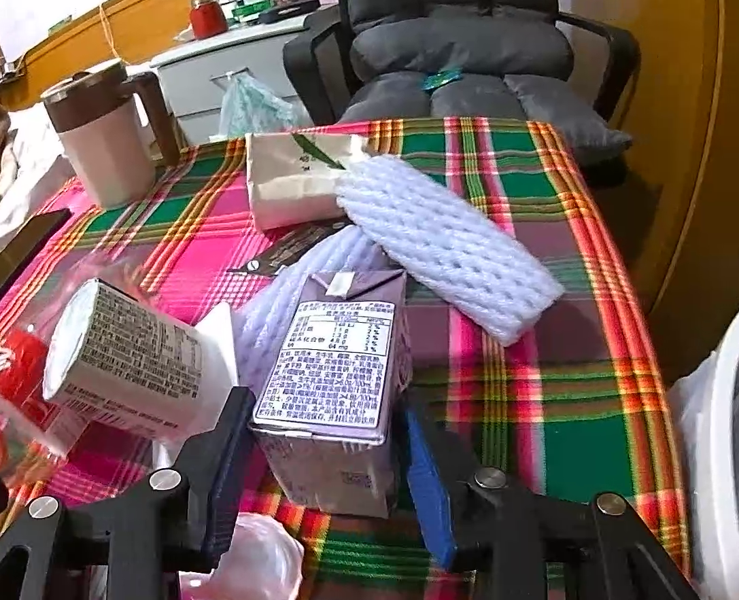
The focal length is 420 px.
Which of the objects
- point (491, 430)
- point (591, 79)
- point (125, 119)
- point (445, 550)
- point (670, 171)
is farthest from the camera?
point (591, 79)

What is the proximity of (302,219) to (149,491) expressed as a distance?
0.199 metres

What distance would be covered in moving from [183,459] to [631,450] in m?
0.152

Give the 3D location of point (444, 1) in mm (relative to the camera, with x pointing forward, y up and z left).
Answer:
(611, 537, -154)

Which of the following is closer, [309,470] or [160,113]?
[309,470]

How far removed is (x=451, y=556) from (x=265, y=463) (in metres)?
0.105

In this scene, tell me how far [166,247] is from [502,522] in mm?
281

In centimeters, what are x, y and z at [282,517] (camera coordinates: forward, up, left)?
(13.4, -7.9, 2.9)

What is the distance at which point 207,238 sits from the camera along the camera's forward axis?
0.900 ft

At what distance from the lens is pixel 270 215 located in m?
0.235

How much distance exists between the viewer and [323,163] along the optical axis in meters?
0.247

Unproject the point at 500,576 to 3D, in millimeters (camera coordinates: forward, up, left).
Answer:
(53, -43, -22)

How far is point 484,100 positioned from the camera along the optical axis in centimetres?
51.0

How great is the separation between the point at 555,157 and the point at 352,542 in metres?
0.294

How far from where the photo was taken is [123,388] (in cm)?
11.8

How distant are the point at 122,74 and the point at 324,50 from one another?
41.6 centimetres

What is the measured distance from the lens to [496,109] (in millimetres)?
491

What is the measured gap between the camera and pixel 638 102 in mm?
512

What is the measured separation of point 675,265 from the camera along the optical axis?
1.567 feet

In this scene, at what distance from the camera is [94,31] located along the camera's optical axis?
1.042 m

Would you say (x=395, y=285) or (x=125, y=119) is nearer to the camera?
(x=395, y=285)

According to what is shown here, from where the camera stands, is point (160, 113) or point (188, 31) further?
point (188, 31)

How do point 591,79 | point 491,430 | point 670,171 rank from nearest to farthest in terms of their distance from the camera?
point 491,430 < point 670,171 < point 591,79
